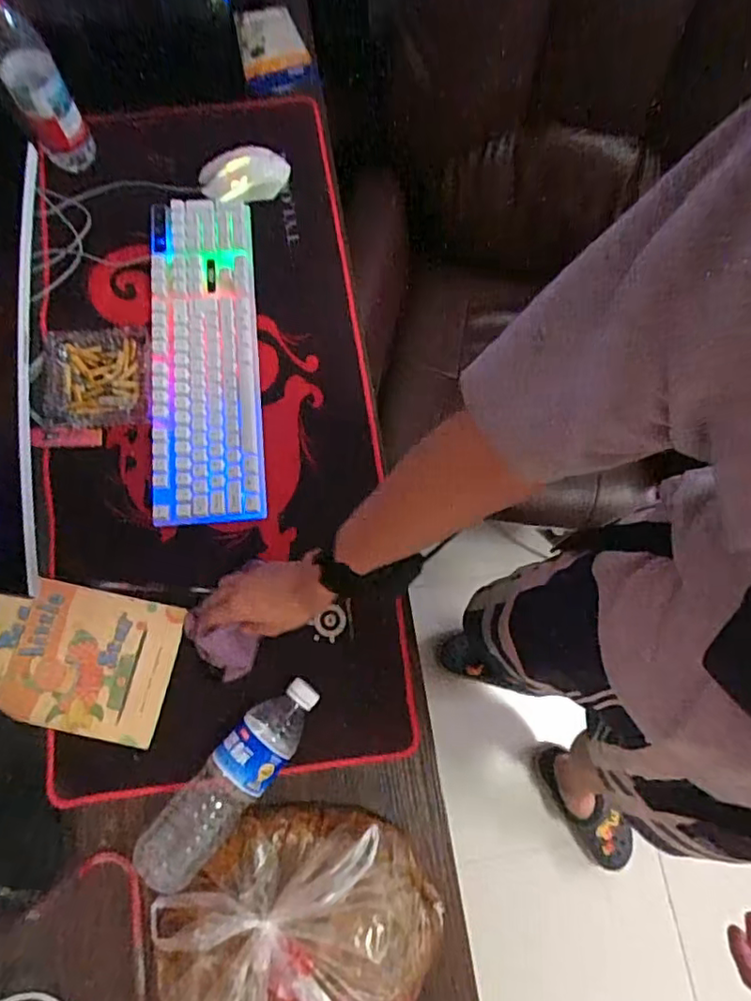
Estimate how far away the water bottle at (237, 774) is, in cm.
60.0
